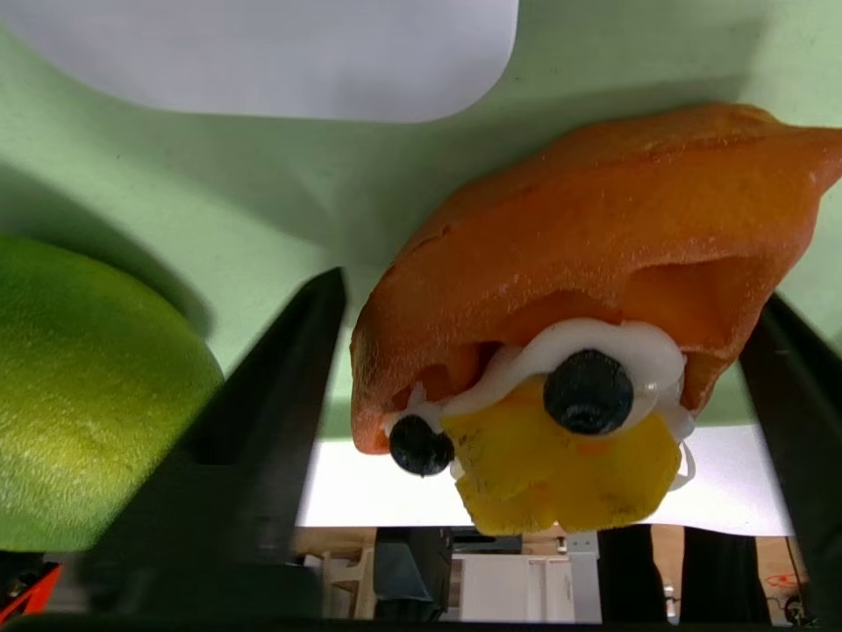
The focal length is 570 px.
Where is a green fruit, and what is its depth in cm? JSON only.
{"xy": [71, 376], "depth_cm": 10.5}
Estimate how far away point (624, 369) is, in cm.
7.8
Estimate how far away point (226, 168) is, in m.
0.114
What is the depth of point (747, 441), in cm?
20.5
